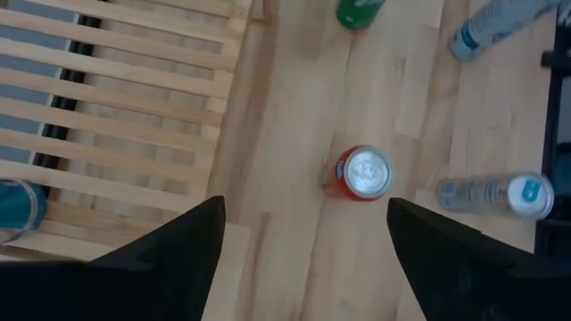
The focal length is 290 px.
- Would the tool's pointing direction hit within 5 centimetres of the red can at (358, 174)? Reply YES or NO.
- NO
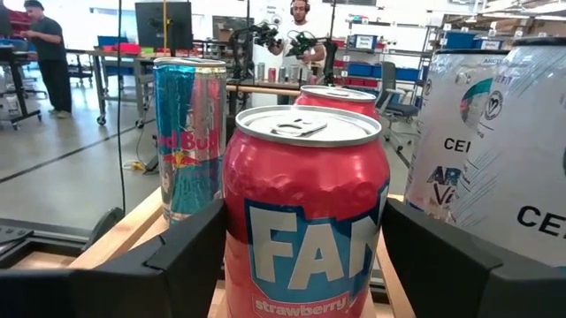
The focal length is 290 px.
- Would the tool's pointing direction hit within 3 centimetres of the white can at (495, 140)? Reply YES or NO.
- NO
